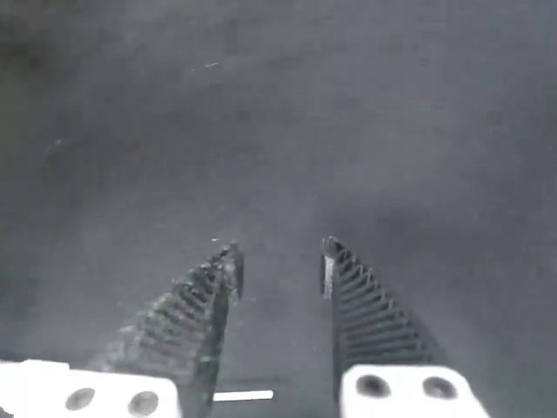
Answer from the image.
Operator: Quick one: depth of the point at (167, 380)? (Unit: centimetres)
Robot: 7.9 cm
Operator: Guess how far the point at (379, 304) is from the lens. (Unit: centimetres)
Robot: 10.1 cm
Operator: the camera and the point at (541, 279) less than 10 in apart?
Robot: yes
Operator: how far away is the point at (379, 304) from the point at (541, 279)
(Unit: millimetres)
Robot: 138 mm
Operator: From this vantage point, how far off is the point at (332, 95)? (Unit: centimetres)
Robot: 17.0 cm
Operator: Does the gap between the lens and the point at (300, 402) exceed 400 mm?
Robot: no
